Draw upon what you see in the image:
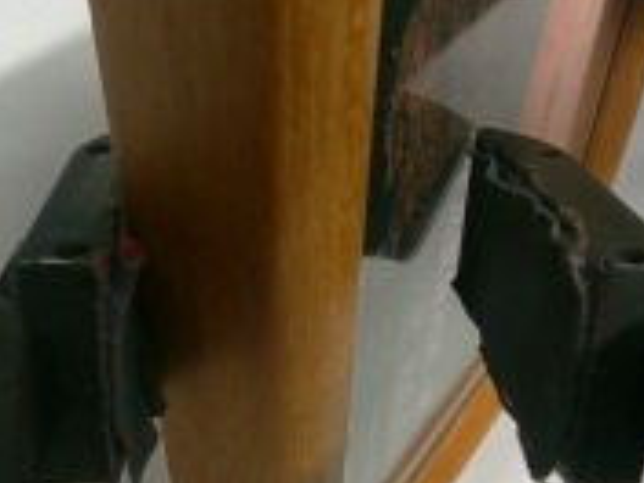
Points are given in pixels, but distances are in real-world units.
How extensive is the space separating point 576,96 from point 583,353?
0.075 metres

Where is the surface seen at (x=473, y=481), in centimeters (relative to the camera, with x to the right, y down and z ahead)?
(3.2, 5.2, 18.3)

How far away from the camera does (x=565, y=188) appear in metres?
0.087

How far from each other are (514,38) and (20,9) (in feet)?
0.537

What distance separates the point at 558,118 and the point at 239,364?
0.272ft

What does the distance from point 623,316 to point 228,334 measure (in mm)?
36

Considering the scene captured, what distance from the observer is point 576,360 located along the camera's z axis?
77 mm

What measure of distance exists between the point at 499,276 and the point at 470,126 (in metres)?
0.018

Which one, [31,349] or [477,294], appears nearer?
[31,349]

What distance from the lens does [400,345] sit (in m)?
0.105

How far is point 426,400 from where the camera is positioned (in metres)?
0.135

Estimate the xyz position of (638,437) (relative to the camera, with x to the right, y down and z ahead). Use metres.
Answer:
(0.029, 0.018, 0.080)

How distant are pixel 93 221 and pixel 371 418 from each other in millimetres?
47

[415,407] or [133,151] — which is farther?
[415,407]

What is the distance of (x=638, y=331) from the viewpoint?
76mm

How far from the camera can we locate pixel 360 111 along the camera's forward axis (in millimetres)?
60

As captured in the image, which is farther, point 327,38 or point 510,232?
point 510,232

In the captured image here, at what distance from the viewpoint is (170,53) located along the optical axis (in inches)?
2.34

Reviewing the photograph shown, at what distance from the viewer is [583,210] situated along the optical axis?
83 mm

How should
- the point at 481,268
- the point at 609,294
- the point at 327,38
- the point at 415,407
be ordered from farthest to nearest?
the point at 415,407
the point at 481,268
the point at 609,294
the point at 327,38

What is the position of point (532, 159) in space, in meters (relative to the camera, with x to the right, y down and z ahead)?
(0.024, -0.010, 0.092)

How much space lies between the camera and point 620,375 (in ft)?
0.252

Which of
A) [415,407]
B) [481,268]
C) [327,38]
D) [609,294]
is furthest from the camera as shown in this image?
[415,407]
